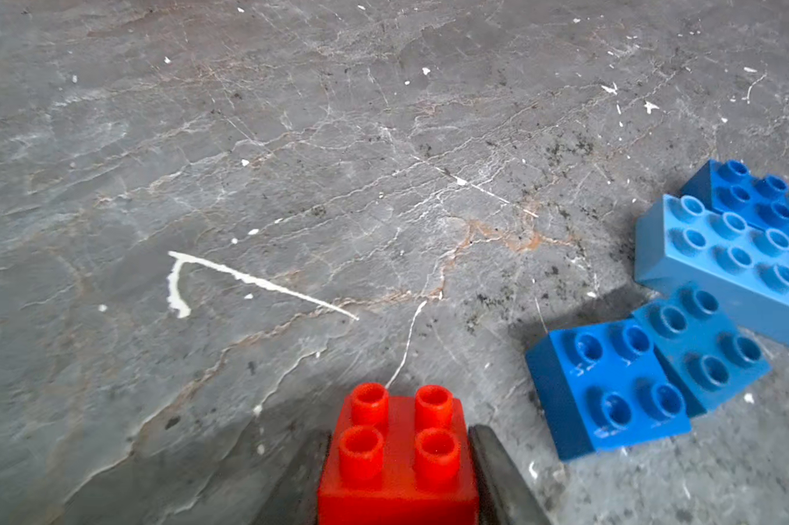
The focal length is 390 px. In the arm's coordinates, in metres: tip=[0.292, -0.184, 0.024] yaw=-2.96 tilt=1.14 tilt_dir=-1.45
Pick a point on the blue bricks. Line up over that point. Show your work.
Blue bricks: at (736, 263)
Spot straight below the gripper: (398, 455)
Offset right in the image ≈ 0.120 m
Offset up in the image ≈ 0.058 m
Image right, in the arm's axes = (cos(yaw), sin(yaw)) = (cos(-2.96), sin(-2.96)) = (-0.984, -0.181)
Image up, in the arm's axes = (-sin(yaw), cos(yaw)) = (0.181, -0.984)
Move = offset right × image right + offset up × image up = 0.120 × (-0.984, -0.181) + 0.058 × (0.181, -0.984) = (-0.108, -0.079) m
Goal = tip + move = (0.292, -0.184) + (-0.108, -0.079) = (0.184, -0.263) m
Length of the move = √((-0.108)² + (-0.079)²) = 0.134 m
Lined up already (within 0.02 m)? 0.134 ≥ 0.02, so no
